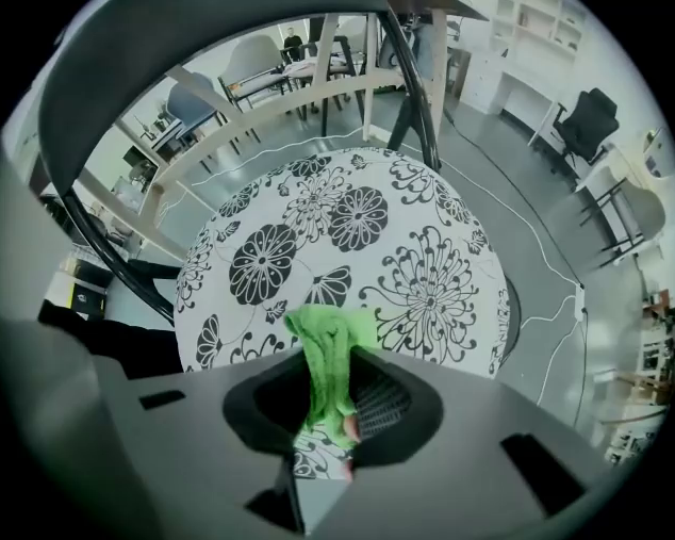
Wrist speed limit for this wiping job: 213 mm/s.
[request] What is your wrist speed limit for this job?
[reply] My wrist speed limit for this job is 213 mm/s.
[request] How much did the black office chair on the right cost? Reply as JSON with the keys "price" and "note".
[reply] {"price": null, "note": "The photo can't show what the chair cost."}
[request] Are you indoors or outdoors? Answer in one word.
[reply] Indoors
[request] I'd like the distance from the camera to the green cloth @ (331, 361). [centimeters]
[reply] 9.2 centimeters
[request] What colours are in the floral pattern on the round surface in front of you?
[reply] Black and white
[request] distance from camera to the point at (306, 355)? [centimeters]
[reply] 8.9 centimeters
